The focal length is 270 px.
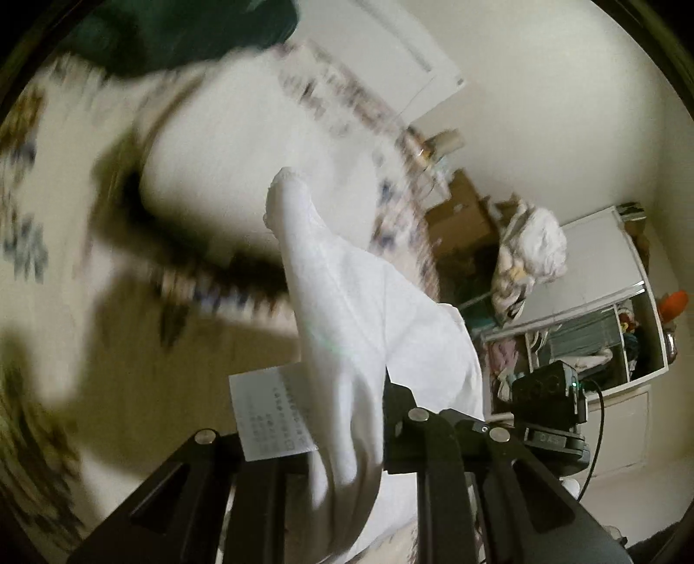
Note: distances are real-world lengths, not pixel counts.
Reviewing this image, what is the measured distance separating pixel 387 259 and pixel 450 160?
62.23 inches

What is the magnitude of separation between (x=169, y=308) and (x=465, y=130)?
1.963 m

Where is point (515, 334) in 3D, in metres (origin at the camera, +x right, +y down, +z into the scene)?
(1.759, 0.418, 2.379)

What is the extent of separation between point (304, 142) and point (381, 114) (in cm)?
119.3

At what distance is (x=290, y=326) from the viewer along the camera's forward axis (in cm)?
38.6

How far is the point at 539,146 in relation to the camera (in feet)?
4.692

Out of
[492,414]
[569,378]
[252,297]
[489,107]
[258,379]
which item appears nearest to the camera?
[258,379]

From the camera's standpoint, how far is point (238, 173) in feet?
0.601

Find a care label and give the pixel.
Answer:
(271, 412)

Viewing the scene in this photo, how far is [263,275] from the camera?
356mm

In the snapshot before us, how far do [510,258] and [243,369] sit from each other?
71.99 inches

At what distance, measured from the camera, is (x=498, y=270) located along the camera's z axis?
1631 mm

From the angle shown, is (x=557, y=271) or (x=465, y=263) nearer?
(x=557, y=271)

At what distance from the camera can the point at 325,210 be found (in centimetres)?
25.1

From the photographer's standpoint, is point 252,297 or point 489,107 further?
point 489,107

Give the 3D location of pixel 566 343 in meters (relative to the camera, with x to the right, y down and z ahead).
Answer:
(2.924, 0.656, 2.641)

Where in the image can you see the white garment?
(343, 313)

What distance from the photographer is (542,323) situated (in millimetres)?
2181

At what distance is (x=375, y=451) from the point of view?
0.233ft
